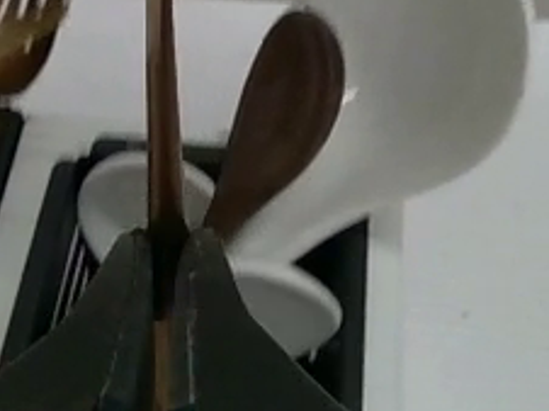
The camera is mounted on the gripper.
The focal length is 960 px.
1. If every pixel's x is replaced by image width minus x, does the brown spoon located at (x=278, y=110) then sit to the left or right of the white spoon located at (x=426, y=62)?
right
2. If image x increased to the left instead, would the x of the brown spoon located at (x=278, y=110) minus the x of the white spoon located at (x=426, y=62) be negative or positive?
positive
